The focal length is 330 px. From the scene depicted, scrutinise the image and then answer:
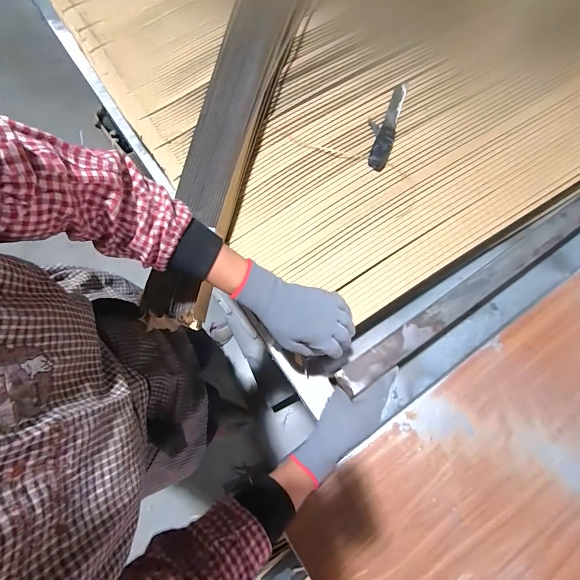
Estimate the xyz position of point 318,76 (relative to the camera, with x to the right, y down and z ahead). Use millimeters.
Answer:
(56, -421, 657)

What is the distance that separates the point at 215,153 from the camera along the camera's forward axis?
52.9 cm

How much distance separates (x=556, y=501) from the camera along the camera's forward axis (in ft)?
1.59

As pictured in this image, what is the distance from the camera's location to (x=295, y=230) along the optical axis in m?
0.55

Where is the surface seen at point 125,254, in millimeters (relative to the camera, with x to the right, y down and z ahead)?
(-183, -40, 371)

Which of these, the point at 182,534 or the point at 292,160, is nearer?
the point at 182,534

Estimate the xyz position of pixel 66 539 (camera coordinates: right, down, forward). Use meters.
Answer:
(-0.146, 0.162, 0.217)

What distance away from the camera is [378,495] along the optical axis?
1.627 feet

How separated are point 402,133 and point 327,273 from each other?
302 mm

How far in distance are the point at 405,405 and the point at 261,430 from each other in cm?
88.3

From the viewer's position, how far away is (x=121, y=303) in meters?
0.49

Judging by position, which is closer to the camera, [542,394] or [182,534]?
[182,534]

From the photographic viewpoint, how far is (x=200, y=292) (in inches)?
18.21

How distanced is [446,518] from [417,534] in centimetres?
4.8

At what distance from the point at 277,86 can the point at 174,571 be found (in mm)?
737

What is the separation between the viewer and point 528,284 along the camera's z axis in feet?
1.96

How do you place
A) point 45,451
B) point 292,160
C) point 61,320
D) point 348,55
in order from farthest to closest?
point 348,55 → point 292,160 → point 61,320 → point 45,451

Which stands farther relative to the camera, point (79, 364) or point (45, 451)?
point (79, 364)

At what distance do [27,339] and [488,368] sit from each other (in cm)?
60.9

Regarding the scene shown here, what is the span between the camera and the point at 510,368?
0.55 metres

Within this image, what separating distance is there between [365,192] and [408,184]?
7.6cm

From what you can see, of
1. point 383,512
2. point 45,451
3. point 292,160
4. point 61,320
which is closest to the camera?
point 45,451

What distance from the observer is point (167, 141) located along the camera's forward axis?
0.62m
